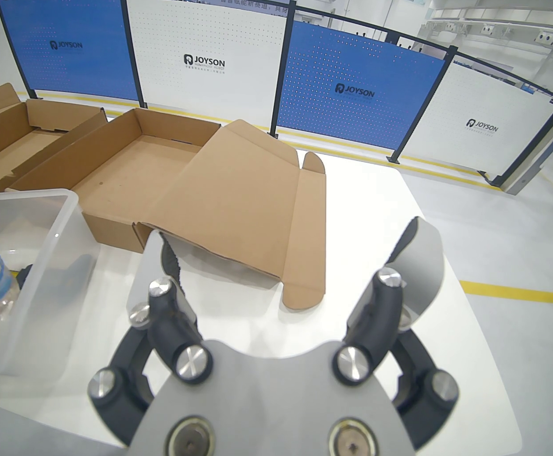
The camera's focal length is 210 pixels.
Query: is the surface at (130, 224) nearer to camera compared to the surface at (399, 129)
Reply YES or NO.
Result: YES
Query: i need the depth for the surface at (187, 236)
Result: Maybe 27.5 centimeters.
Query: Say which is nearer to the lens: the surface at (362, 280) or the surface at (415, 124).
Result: The surface at (362, 280) sits closer.
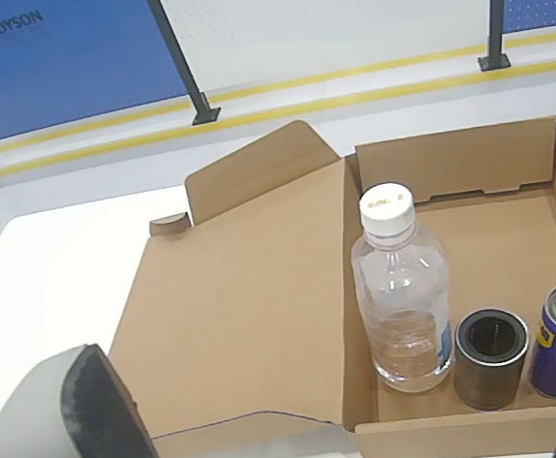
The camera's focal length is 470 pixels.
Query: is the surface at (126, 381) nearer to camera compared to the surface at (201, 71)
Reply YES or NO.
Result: YES
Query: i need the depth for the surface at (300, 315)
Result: Maybe 38.5 centimeters.
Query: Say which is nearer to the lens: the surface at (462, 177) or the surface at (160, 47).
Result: The surface at (462, 177) sits closer.
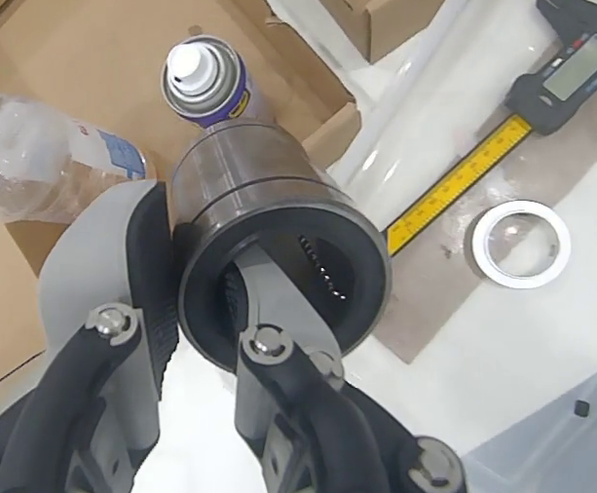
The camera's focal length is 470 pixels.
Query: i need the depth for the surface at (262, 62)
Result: Maybe 32.1 centimeters.
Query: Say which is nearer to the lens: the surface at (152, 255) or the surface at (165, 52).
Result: The surface at (152, 255) sits closer.
